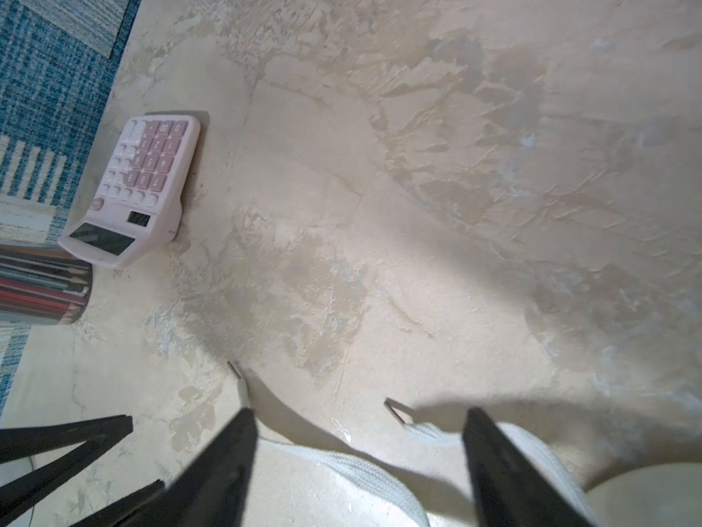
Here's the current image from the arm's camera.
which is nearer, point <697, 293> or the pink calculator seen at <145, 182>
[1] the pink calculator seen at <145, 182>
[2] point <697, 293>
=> 2
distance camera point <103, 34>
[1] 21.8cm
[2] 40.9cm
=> 2
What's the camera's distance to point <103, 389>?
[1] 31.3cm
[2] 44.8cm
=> 1
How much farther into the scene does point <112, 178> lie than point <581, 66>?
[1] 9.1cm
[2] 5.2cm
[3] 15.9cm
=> 3
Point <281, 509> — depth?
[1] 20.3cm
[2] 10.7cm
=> 1
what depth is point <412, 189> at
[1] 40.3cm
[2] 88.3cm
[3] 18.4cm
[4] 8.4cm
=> 3
